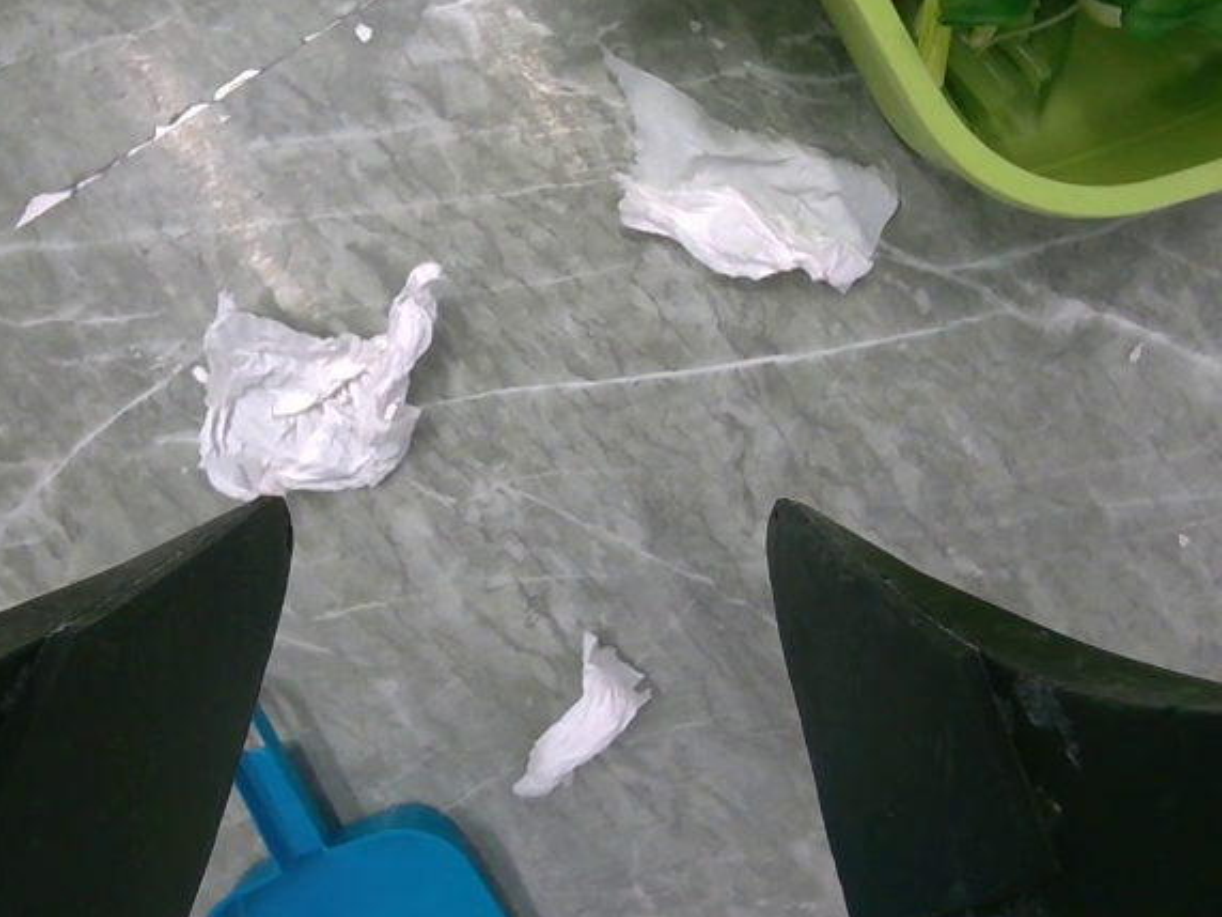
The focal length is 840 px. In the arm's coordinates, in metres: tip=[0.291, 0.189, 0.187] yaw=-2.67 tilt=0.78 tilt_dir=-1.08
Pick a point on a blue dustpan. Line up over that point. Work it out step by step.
Blue dustpan: at (398, 871)
Going straight down, the gripper lands at: (553, 423)
Gap right in the image ≈ -0.063 m
Gap up in the image ≈ -0.186 m
Image right, in the arm's axes = (cos(yaw), sin(yaw)) = (cos(-2.67), sin(-2.67)) = (-0.891, -0.454)
Image up, in the arm's axes = (-sin(yaw), cos(yaw)) = (0.454, -0.891)
Move = gap right × image right + gap up × image up = -0.063 × (-0.891, -0.454) + (-0.186) × (0.454, -0.891) = (-0.028, 0.194) m
New position = tip + move = (0.291, 0.189) + (-0.028, 0.194) = (0.263, 0.383) m
Length of the move = √((-0.028)² + 0.194²) = 0.196 m
Lined up to begin with (within 0.02 m)? 0.196 ≥ 0.02, so no
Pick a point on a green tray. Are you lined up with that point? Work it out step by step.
Green tray: at (1124, 144)
Going straight down, the gripper lands at: (553, 423)
Gap right in the image ≈ 0.202 m
Gap up in the image ≈ 0.100 m
Image right, in the arm's axes = (cos(yaw), sin(yaw)) = (cos(-2.67), sin(-2.67)) = (-0.891, -0.454)
Image up, in the arm's axes = (-sin(yaw), cos(yaw)) = (0.454, -0.891)
Move = gap right × image right + gap up × image up = 0.202 × (-0.891, -0.454) + 0.100 × (0.454, -0.891) = (-0.135, -0.181) m
New position = tip + move = (0.291, 0.189) + (-0.135, -0.181) = (0.156, 0.008) m
Length of the move = √((-0.135)² + (-0.181)²) = 0.226 m
Lined up (within 0.02 m)? 0.226 ≥ 0.02, so no
